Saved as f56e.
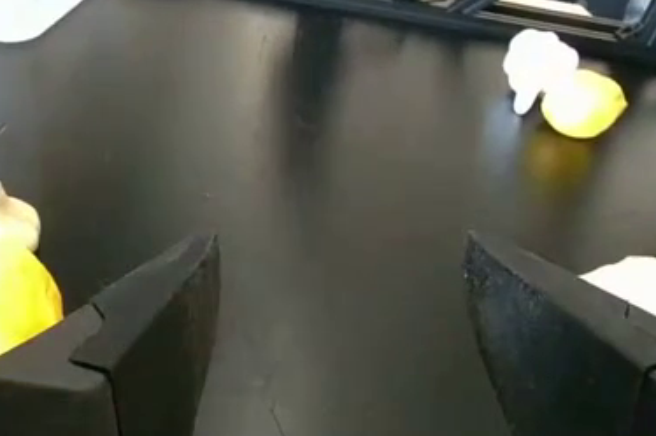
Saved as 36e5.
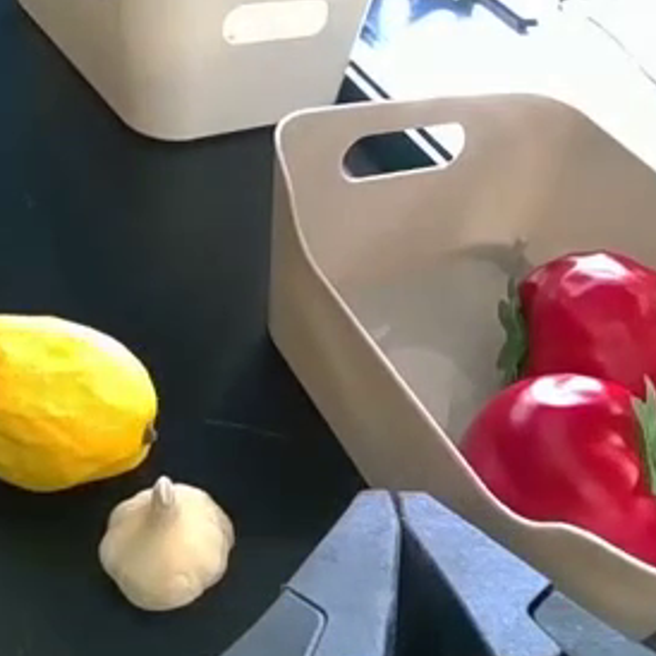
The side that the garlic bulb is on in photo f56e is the right.
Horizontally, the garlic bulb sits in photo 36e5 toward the left.
